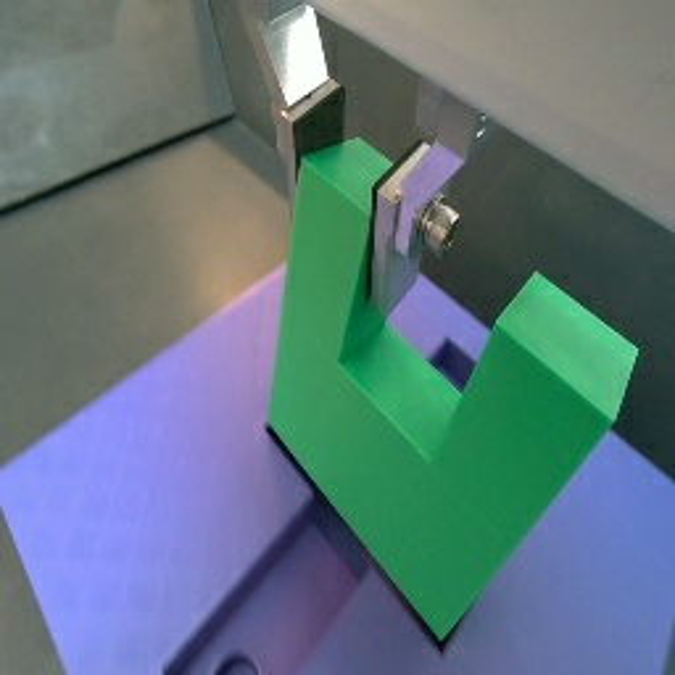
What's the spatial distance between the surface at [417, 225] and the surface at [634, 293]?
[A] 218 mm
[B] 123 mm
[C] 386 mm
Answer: [A] 218 mm
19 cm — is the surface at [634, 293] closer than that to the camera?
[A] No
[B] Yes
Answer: [A] No
